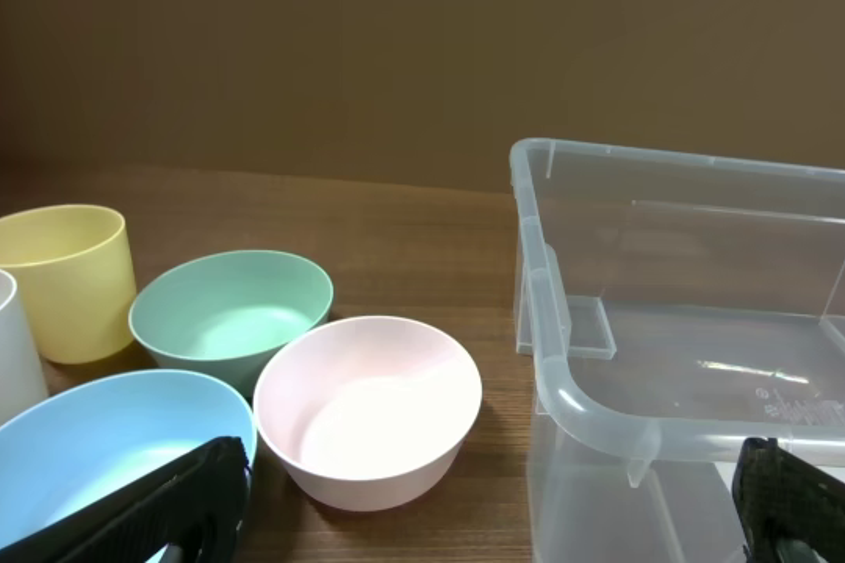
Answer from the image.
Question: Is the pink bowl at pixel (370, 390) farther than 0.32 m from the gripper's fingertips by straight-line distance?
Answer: no

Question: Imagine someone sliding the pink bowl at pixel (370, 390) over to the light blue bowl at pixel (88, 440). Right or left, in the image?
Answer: left

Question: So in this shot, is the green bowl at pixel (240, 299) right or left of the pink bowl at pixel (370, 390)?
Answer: left

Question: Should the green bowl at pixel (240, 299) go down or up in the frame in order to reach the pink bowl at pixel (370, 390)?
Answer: down

